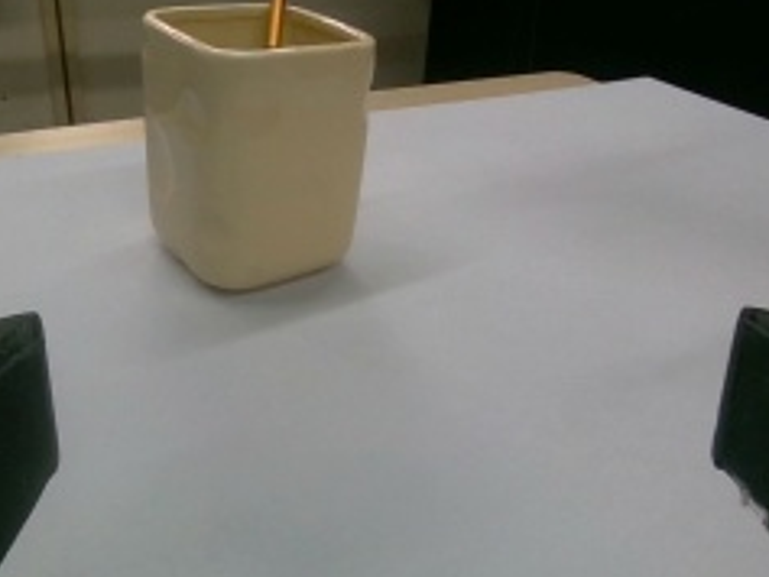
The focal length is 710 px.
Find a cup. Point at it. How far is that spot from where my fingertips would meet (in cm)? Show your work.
Where the fingertips would meet: at (376, 338), depth ≈ 11.4 cm
Cup: at (254, 118), depth ≈ 27.3 cm
Ahead = object depth - fingertip depth = 27.3 - 11.4 = 15.9 cm
Right of the fingertips ≈ -3.3 cm
Down from the fingertips ≈ -7.5 cm
Distance = √(ahead² + right² + down²) = √(15.9² + (-3.3)² + (-7.5)²) = 17.9 cm
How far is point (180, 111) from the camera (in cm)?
28.5
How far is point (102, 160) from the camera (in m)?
0.439
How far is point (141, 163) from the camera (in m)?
0.437
